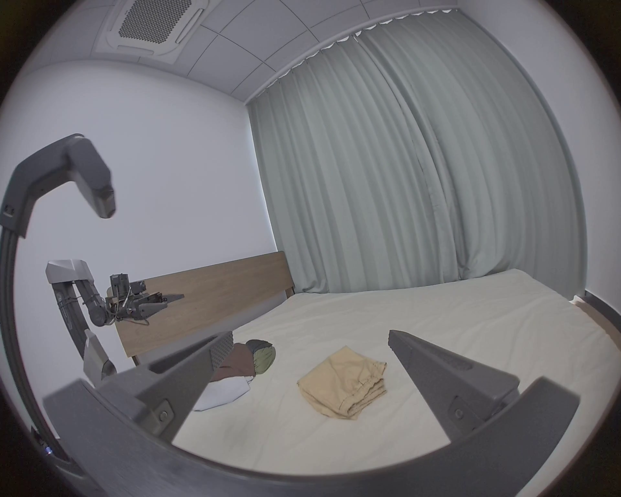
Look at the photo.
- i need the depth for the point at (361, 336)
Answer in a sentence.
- The distance between the lens and the point at (361, 336) is 71.9 cm.
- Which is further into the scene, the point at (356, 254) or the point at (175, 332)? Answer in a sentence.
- Depth comparison of the point at (356, 254) and the point at (175, 332): the farther is the point at (356, 254).
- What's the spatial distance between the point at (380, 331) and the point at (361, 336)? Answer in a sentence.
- The real-world distance between the point at (380, 331) and the point at (361, 336) is approximately 9.3 cm.
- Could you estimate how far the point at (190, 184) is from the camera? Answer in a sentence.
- The point at (190, 184) sits 111.6 cm from the camera.
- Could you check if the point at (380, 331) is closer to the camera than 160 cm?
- yes
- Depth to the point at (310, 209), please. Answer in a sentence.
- The point at (310, 209) is at a depth of 153.9 cm.
